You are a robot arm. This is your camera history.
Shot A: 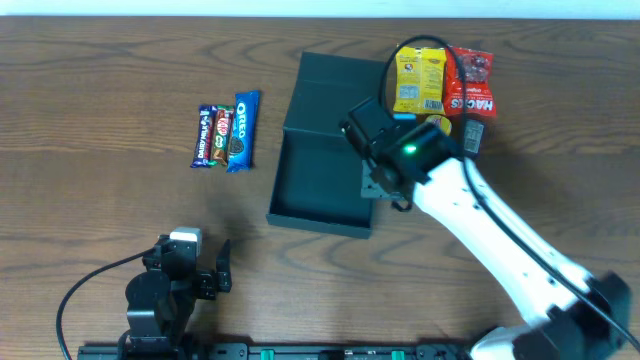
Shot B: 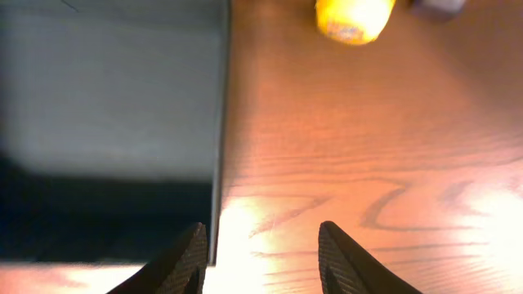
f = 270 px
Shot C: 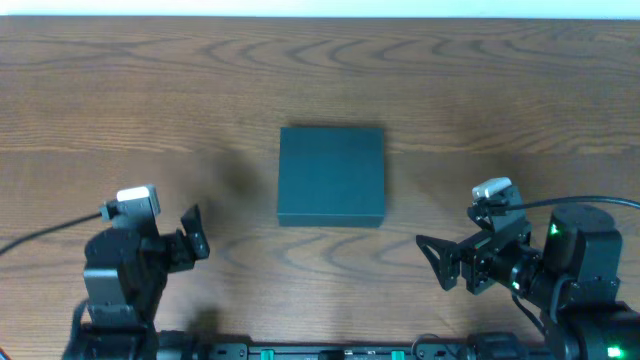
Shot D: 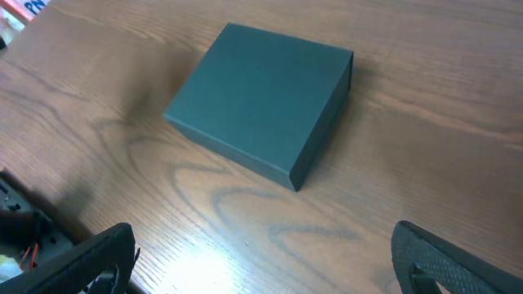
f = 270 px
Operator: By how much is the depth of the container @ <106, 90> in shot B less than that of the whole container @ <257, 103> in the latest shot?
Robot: 9.8 centimetres
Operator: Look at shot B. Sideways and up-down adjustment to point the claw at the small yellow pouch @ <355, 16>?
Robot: 7.2 centimetres to the right / 7.7 centimetres up
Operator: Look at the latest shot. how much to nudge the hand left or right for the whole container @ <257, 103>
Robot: 0.3 centimetres to the left
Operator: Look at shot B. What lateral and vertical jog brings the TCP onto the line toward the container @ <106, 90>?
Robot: 13.8 centimetres to the left / 1.8 centimetres up
